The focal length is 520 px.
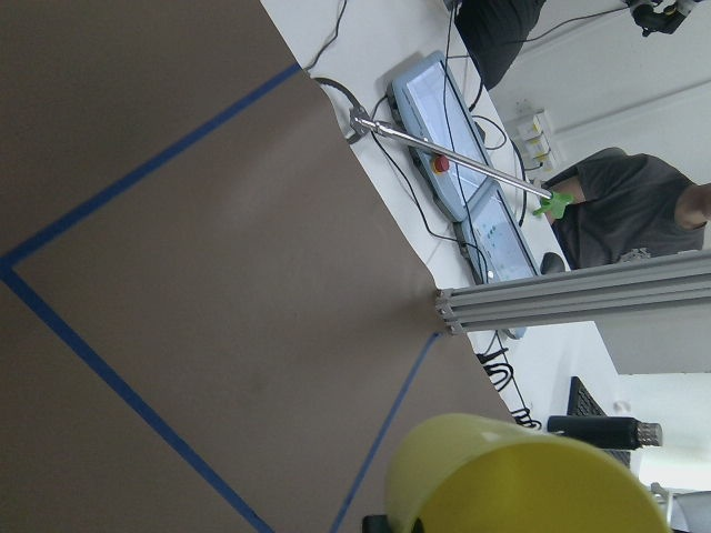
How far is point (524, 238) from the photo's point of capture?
49.51 inches

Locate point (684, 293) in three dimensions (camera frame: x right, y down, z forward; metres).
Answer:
(0.350, 0.026, 0.548)

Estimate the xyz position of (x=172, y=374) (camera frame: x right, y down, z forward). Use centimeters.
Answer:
(-15.5, 8.9, 43.6)

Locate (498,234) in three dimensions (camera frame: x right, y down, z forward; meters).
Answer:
(0.302, -0.074, 1.098)

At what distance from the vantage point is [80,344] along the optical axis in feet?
1.267

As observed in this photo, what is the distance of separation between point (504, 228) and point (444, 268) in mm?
233

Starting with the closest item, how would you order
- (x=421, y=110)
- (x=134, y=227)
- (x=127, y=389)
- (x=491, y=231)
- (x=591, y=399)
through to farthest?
1. (x=127, y=389)
2. (x=134, y=227)
3. (x=421, y=110)
4. (x=491, y=231)
5. (x=591, y=399)

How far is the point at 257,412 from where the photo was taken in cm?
49.1

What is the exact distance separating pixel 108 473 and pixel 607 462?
0.343 m

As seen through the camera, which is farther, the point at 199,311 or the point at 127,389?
the point at 199,311

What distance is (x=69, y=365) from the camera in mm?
378

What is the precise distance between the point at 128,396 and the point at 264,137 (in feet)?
0.973

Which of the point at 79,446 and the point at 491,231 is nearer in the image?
the point at 79,446

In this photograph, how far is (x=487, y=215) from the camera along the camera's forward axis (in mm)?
1074

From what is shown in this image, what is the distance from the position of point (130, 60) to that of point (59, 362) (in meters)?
0.265

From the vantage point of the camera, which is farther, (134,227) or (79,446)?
(134,227)

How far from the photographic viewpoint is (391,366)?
64.8cm

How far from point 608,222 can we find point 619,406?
1.881 ft

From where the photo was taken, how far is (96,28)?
437 mm

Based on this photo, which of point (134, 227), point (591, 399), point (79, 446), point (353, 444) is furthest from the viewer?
point (591, 399)

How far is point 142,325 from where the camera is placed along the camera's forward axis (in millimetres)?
423

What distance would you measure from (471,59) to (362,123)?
21.80 inches

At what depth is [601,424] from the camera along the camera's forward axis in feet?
3.689
